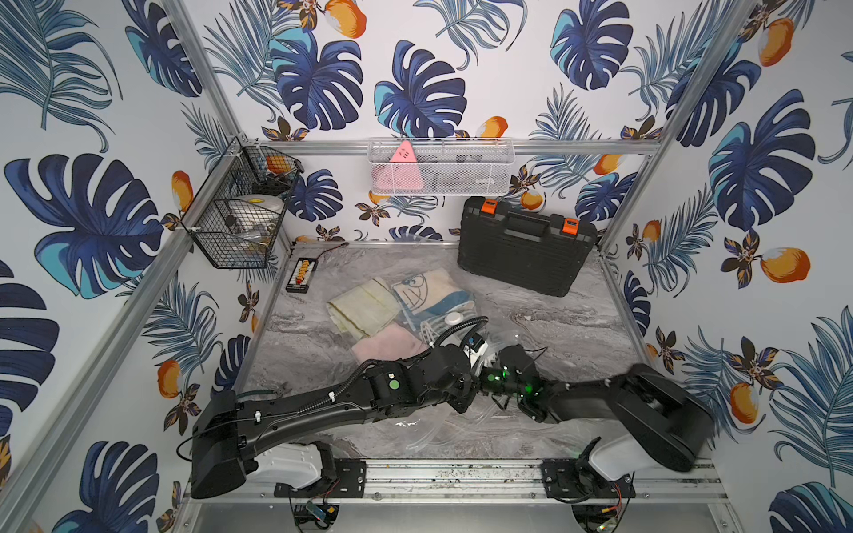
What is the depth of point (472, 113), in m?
0.895
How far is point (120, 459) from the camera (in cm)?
58.4
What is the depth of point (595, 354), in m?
0.961
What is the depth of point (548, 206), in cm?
114.1
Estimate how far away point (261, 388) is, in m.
0.898
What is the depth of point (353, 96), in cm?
85.6
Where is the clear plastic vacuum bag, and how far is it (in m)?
(405, 314), 1.019 m
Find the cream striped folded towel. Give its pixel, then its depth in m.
(369, 306), 1.029 m
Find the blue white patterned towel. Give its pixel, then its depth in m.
(434, 303), 1.035 m
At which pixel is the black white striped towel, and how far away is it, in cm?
(430, 330), 95.3 cm
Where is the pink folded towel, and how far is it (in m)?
(384, 345), 0.921 m
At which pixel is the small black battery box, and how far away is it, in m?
(299, 281), 1.107 m
